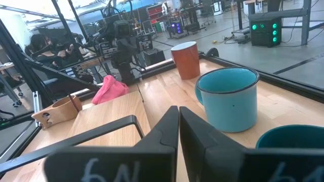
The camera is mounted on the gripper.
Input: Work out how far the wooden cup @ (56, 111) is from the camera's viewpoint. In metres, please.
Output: 0.563 metres
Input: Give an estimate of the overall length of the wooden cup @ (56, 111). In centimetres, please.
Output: 15.5 centimetres
